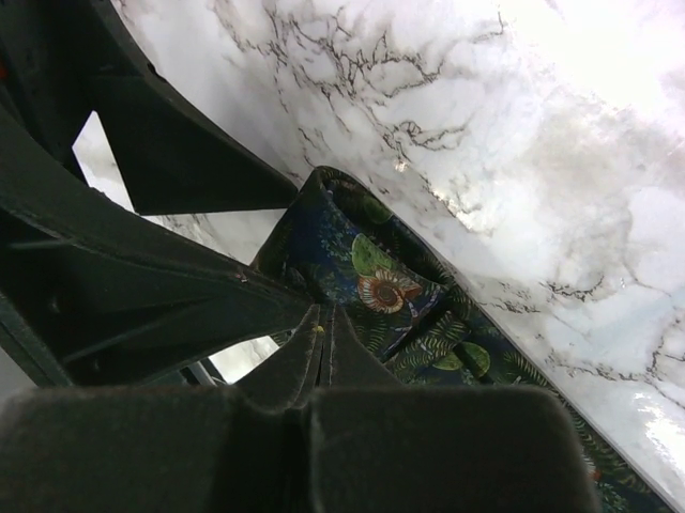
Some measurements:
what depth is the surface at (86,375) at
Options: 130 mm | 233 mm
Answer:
130 mm
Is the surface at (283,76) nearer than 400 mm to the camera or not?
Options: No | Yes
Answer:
Yes
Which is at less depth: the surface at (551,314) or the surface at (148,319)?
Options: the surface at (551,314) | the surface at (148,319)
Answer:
the surface at (148,319)
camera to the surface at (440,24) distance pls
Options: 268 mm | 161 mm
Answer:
161 mm
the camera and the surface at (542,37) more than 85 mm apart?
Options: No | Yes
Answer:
Yes
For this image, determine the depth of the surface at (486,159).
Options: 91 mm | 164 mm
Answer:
164 mm
